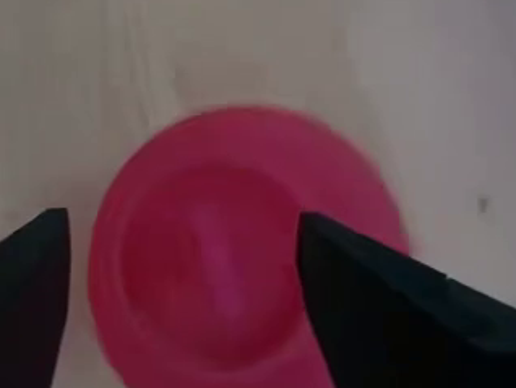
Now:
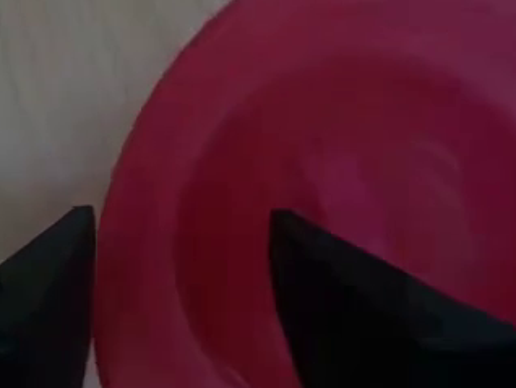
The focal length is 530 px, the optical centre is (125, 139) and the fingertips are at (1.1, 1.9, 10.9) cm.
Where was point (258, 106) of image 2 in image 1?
[168, 181]
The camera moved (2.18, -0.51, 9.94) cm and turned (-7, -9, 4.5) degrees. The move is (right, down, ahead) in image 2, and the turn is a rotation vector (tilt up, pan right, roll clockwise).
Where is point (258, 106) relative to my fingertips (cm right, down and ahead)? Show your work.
In image 1: (168, 181)
Lens distortion: small
With the camera's turn undone = (168, 181) rotated by (7, 9, -4.5) degrees = (254, 109)
Parallax in x = 254 − 258 = -4 px, too small to triangulate
Estimated depth ≈ 11.7 cm
Right of the camera = (x − centre x) × depth / focal length = (258 − 125) × 11.7 / 530 = 2.9 cm
Down from the camera = (y − centre y) × depth / focal length = (106 − 139) × 11.7 / 530 = -0.7 cm
From the fingertips = (right, down, depth) − fingertips = (2.9, -0.7, 11.7) − (1.1, 1.9, 10.9) = (1.8, -2.6, 0.8) cm
Would closing now pinch that exact spot? no
